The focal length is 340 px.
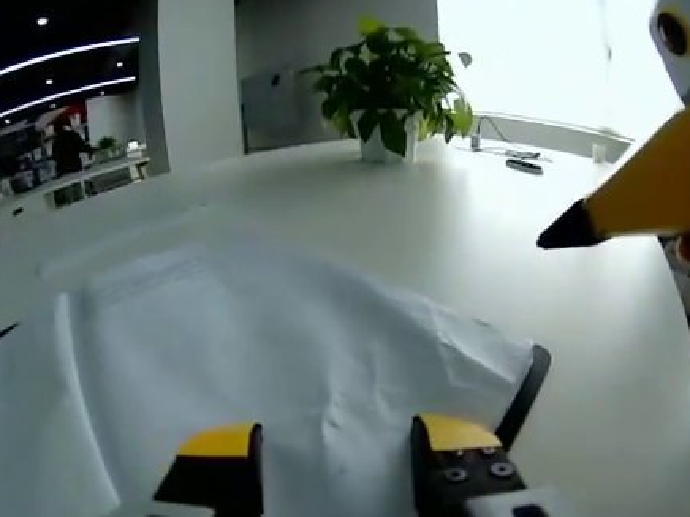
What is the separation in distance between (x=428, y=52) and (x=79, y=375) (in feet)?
2.647

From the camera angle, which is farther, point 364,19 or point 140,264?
point 364,19

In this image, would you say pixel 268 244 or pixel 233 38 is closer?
pixel 268 244

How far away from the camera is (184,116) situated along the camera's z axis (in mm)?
2309

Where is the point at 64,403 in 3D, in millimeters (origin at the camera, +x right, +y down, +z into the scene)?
(-144, 73, 113)

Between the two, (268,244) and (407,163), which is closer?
(268,244)

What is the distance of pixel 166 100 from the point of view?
7.057 feet

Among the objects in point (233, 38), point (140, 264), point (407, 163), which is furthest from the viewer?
point (233, 38)

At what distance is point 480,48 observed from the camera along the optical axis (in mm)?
1808

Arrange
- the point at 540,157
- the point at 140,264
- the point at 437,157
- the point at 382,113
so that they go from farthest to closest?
the point at 540,157 → the point at 437,157 → the point at 382,113 → the point at 140,264

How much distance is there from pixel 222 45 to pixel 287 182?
261.3 centimetres

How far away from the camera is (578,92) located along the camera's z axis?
1.488 m

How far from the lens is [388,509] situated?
0.083 meters

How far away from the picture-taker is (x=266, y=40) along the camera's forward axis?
3022 mm

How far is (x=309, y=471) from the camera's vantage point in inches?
3.85

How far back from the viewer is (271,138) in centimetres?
337.1

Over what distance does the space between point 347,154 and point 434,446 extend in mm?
910

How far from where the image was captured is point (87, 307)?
0.193 meters

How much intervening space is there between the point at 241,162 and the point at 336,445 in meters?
0.960

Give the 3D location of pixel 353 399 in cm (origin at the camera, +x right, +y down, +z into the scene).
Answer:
(0.4, 5.8, 12.8)

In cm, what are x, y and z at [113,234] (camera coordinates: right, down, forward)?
(-32.8, -3.8, 39.0)

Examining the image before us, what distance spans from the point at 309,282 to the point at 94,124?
6929 millimetres

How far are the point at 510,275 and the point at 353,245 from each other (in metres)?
0.140
